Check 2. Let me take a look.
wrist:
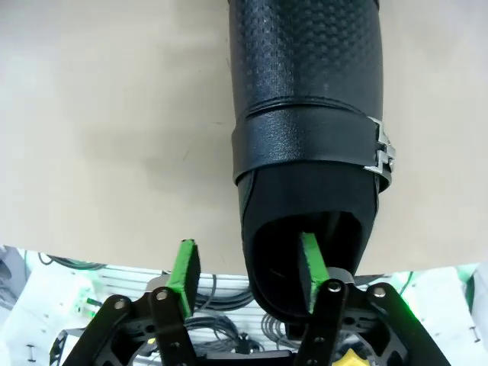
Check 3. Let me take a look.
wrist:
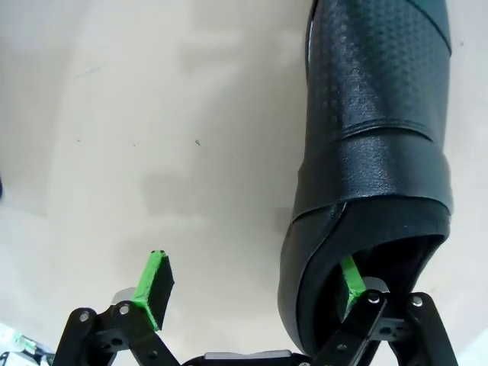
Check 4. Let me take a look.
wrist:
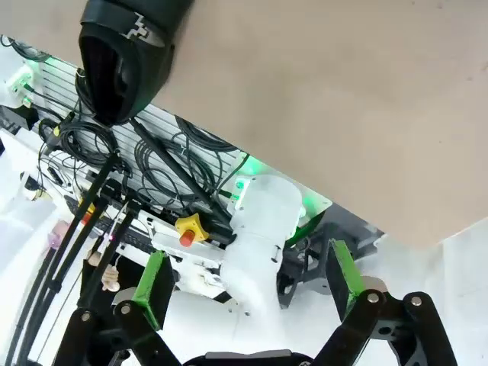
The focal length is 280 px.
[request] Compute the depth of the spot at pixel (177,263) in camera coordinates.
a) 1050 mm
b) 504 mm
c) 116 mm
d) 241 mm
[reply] a
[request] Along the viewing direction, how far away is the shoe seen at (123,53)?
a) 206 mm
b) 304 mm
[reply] a
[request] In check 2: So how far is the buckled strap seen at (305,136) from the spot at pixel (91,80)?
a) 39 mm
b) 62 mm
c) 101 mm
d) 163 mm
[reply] d
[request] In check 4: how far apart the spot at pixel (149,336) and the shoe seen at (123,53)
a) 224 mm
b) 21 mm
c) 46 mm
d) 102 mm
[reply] a
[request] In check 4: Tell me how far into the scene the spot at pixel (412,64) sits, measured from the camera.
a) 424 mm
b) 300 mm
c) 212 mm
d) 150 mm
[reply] c
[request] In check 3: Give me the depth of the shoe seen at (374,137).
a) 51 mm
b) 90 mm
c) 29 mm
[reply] b
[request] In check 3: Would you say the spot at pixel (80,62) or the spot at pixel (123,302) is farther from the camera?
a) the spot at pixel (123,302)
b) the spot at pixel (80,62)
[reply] b
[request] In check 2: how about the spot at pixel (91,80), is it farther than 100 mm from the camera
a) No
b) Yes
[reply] b
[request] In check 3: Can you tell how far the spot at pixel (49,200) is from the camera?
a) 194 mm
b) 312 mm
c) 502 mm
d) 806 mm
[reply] a
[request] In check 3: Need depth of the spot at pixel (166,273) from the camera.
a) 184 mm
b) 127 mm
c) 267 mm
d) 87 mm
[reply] b
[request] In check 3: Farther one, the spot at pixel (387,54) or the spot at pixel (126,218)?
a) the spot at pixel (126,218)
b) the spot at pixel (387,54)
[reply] a
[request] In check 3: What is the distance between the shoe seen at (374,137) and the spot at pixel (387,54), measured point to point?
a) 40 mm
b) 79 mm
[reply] a
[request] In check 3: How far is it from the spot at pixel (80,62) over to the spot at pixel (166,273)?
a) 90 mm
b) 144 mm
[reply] b
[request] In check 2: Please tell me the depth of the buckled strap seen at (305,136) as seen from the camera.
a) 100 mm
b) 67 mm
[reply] a
